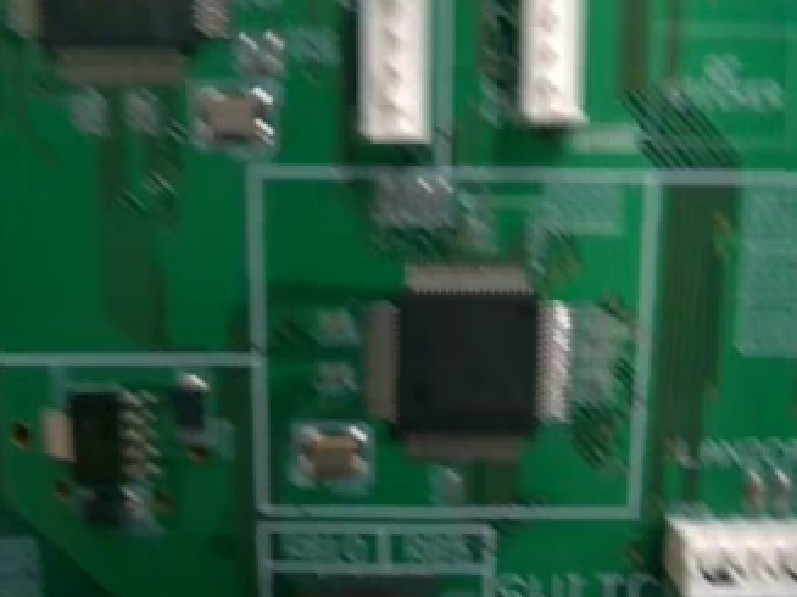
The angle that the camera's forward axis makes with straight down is 7 deg.
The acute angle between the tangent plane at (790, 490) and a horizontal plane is 0 deg.
